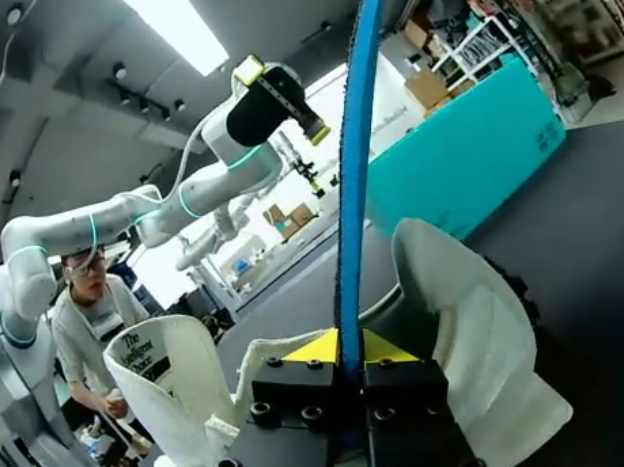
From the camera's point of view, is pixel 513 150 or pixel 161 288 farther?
pixel 161 288

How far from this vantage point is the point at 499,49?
216.2 centimetres

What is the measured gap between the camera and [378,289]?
1.231 feet

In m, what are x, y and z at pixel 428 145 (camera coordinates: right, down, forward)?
(0.127, -0.098, 0.287)

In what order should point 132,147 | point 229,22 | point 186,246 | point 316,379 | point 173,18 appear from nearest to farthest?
1. point 316,379
2. point 173,18
3. point 186,246
4. point 229,22
5. point 132,147

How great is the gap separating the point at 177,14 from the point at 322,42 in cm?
373.8

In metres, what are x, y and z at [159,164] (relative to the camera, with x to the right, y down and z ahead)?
(-2.951, -1.267, 4.813)

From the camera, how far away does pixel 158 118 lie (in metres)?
3.15

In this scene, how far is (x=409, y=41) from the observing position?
4086mm

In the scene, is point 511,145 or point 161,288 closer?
point 511,145

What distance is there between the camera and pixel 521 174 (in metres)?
0.29

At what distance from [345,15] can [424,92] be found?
329.7 centimetres

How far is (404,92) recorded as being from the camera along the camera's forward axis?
4211 millimetres

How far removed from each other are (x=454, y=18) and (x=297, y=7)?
2252 mm

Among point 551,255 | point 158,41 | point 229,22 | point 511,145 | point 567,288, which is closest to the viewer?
point 567,288

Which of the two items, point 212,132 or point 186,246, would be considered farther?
point 186,246

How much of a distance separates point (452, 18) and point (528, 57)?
1024 millimetres

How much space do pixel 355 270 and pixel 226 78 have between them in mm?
4753

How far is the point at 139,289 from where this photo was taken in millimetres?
2526

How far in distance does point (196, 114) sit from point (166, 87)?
117.5 centimetres

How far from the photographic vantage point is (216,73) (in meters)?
3.65

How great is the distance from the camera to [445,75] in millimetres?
3796

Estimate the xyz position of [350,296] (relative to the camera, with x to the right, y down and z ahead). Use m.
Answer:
(0.012, 0.020, 0.090)
